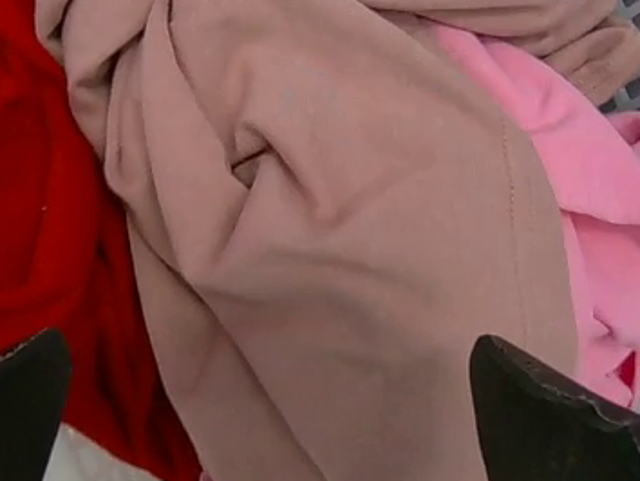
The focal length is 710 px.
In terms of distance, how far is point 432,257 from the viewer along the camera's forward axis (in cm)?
18.4

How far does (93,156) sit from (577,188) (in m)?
0.143

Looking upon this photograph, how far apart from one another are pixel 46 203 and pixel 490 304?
0.389 feet

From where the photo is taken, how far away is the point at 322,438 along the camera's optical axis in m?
0.174

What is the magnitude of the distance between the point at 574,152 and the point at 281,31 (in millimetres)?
95

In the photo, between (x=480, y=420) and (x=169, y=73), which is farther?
(x=169, y=73)

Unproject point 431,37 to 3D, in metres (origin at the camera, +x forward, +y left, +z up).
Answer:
(0.226, -0.035, 0.064)

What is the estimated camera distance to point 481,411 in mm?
145

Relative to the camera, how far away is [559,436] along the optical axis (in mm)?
104

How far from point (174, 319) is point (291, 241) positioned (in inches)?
1.63

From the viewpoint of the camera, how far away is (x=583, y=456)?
96 mm

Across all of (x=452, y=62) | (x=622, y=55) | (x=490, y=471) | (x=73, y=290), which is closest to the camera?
(x=490, y=471)

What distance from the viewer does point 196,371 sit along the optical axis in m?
0.189

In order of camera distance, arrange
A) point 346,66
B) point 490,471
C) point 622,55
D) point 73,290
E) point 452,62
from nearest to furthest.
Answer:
point 490,471
point 73,290
point 346,66
point 452,62
point 622,55

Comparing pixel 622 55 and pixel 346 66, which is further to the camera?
pixel 622 55

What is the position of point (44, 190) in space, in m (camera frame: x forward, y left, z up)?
(0.180, 0.071, 0.013)

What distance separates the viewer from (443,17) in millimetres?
226

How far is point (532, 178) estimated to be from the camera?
0.603ft

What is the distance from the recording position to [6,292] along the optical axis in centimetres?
16.3

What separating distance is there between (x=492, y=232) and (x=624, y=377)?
0.117 metres

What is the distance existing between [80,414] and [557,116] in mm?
166

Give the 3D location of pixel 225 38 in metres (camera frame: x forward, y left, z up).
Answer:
(0.192, 0.026, 0.054)

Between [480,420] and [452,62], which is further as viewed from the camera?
[452,62]
